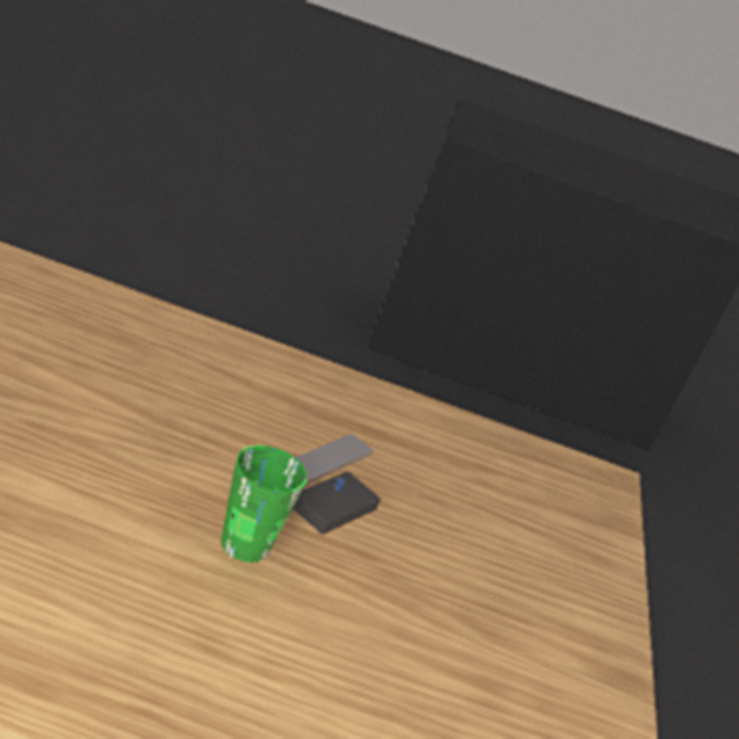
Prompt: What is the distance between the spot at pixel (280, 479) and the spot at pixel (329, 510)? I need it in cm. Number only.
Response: 6.5

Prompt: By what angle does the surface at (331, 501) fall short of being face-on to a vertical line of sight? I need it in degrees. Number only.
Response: 0

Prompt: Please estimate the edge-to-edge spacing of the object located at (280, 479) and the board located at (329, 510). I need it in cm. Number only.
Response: 4.1

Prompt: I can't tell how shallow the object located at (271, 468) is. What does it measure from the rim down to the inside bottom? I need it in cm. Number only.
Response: 6.1

